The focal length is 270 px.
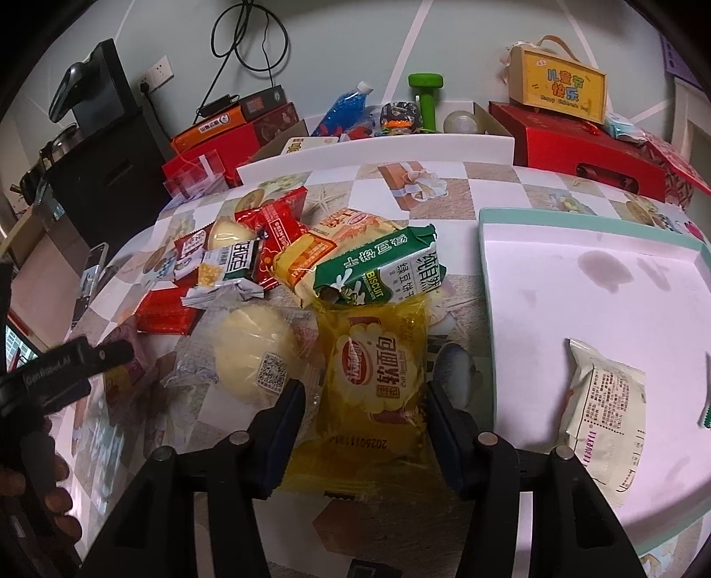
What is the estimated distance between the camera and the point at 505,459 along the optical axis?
0.200ft

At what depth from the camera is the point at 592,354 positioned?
0.361ft

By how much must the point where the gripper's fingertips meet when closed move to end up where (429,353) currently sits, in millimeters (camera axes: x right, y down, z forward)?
(38, -14, 23)

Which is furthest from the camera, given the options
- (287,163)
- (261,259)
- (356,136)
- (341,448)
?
(356,136)

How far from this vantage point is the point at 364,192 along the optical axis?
26.3 centimetres

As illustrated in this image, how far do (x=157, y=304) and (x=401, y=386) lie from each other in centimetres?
26.0

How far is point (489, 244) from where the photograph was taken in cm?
19.0

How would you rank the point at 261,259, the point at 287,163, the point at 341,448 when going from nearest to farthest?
the point at 341,448, the point at 261,259, the point at 287,163

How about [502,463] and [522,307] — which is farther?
[522,307]

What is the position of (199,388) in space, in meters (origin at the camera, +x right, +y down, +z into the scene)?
(-0.114, 0.053, 0.167)

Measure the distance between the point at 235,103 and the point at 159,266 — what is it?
362 millimetres

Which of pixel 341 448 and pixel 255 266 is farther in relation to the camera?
pixel 255 266

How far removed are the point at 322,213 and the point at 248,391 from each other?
0.193 m

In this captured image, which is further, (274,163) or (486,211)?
(274,163)

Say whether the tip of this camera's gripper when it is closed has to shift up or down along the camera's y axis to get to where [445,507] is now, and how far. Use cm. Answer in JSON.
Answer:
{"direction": "down", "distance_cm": 5.4}

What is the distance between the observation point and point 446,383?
0.140 meters

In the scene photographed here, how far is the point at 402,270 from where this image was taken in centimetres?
15.0

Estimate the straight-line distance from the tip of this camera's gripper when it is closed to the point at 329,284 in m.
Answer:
0.059

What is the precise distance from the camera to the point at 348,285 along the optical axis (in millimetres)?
148

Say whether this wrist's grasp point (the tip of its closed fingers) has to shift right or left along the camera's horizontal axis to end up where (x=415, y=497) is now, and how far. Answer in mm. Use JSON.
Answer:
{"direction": "right", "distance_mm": 25}

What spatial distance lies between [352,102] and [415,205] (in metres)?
0.388

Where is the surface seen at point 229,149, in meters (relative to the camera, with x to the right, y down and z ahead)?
(-0.265, -0.333, 0.437)

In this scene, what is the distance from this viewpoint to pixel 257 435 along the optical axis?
75 millimetres

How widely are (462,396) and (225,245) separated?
0.750 ft

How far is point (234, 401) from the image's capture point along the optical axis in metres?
0.156

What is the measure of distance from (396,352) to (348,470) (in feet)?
0.168

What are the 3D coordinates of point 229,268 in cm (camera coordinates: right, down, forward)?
(-10.3, -3.6, 19.7)
